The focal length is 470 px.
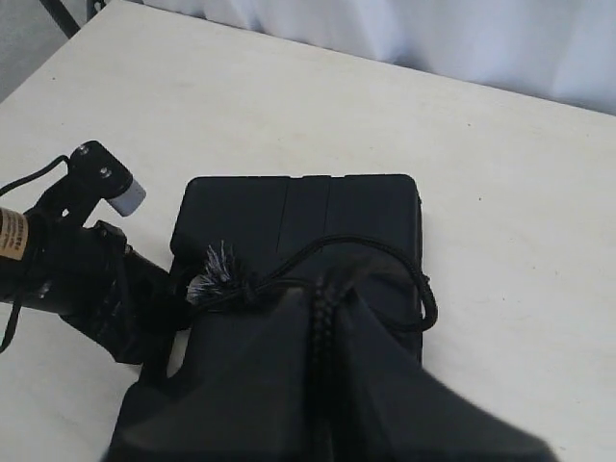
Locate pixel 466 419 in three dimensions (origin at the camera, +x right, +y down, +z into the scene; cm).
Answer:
(2.1, 2.7, 6.2)

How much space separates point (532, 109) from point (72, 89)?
59.0 centimetres

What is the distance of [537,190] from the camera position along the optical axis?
444 millimetres

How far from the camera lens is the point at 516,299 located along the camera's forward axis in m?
0.395

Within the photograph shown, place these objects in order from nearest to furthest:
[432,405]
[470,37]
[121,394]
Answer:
[432,405], [121,394], [470,37]

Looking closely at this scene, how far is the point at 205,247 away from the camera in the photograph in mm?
410

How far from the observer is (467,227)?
43.8 centimetres

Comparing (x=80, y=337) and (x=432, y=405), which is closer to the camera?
(x=432, y=405)

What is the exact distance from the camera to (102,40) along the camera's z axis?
0.716 metres

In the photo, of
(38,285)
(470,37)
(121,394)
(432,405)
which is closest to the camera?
(432,405)

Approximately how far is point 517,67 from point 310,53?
9.76 inches

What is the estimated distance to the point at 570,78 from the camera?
47.1 centimetres

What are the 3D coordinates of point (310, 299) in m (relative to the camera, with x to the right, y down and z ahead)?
(0.001, 0.020, 0.108)

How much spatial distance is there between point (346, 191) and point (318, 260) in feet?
0.226

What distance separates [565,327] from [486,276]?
0.069 m

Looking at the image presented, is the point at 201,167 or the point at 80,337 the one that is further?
the point at 201,167

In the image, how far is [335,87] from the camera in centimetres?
56.8

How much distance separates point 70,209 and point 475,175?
0.356 meters

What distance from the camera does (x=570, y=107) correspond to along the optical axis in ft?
1.594

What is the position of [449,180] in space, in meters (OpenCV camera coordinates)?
(0.141, -0.032, 0.469)

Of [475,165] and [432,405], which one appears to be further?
[475,165]

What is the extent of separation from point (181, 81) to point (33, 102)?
0.221 metres

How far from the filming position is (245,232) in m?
0.407
